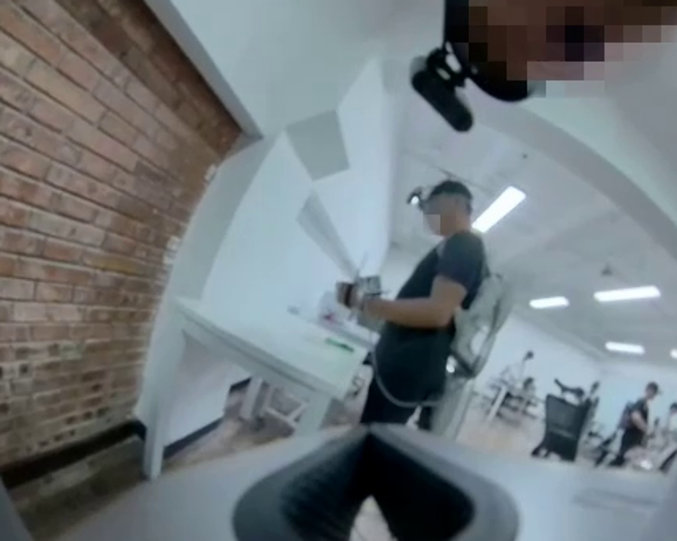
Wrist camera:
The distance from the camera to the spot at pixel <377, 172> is 2.52 metres.
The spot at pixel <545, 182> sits 2.15 metres from the camera.
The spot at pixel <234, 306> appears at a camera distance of 0.94 metres.
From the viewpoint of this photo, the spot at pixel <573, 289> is 3.52 metres away.
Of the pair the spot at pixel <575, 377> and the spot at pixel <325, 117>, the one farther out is the spot at pixel <575, 377>.
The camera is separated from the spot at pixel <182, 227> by 0.84 metres.
